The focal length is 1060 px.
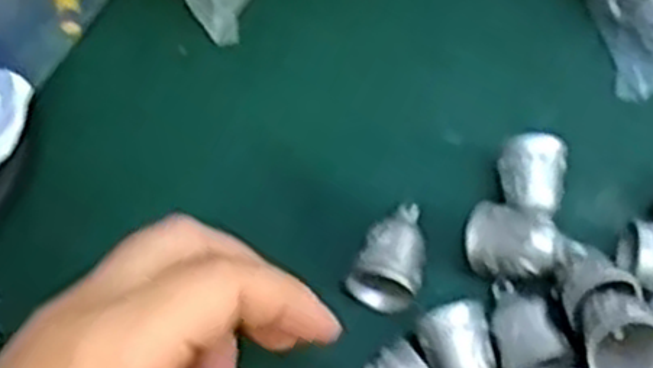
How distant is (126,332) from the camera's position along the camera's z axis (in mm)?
264

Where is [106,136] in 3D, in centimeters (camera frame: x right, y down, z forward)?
(-8.2, -1.7, 40.0)

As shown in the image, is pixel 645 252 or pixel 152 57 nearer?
pixel 645 252

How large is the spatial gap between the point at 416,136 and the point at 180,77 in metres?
0.09

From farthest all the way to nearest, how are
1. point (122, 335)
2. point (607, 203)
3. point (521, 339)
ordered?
point (607, 203), point (521, 339), point (122, 335)

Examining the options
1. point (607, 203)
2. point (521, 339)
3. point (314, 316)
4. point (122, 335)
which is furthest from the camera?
point (607, 203)

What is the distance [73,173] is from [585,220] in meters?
0.19

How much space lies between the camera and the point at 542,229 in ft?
1.15

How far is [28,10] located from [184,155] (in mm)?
87

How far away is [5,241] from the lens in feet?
1.25

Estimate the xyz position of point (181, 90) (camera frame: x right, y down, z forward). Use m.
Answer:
(-0.055, -0.036, 0.413)

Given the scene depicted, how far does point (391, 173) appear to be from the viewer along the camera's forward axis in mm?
394

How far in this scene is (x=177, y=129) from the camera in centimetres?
40.4

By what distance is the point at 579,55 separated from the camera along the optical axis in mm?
413

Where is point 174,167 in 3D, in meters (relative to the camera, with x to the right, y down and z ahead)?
(-0.056, -0.006, 0.397)

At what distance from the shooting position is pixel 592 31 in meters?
0.42

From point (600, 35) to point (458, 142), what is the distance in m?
0.07

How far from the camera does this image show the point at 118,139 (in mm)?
401

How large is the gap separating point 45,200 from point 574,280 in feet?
0.62

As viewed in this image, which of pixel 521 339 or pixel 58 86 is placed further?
pixel 58 86

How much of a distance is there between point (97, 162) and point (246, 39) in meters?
0.08

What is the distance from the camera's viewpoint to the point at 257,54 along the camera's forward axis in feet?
1.38

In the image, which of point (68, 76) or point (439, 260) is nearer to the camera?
point (439, 260)
